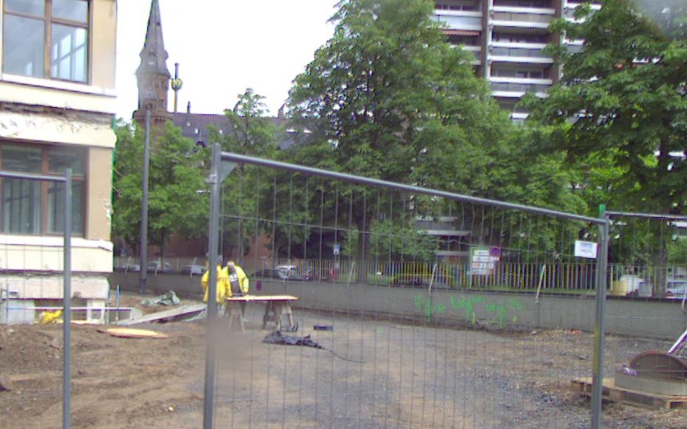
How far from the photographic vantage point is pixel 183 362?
12.4 m

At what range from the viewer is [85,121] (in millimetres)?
22876

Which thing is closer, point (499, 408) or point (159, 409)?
point (159, 409)

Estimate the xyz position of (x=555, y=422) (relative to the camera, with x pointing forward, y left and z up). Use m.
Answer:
(8.85, -2.21, -2.13)

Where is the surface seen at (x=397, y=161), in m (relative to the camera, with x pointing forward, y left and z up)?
(35.68, -2.18, 2.10)

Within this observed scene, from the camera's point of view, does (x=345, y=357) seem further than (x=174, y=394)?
Yes

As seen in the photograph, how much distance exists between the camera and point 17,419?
7.22m

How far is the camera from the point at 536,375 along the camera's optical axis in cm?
1173

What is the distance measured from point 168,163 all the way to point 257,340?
116ft

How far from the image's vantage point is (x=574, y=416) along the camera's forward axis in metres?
9.26

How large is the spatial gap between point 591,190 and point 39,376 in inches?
2051

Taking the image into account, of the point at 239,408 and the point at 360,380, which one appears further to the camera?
the point at 360,380

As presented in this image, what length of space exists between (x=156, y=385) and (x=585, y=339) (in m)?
11.2

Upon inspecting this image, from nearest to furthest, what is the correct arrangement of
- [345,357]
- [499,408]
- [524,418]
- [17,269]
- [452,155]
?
[524,418]
[499,408]
[345,357]
[17,269]
[452,155]

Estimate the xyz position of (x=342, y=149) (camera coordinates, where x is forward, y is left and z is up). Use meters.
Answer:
(34.09, 0.13, 2.52)

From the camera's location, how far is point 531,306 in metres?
22.3

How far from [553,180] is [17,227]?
110 feet

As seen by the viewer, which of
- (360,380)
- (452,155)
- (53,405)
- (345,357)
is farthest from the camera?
(452,155)

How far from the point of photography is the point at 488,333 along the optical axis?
71.2 ft

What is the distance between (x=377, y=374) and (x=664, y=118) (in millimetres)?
16107

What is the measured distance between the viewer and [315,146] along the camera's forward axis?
3179cm

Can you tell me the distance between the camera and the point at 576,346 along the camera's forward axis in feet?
56.1

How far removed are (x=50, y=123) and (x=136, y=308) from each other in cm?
572
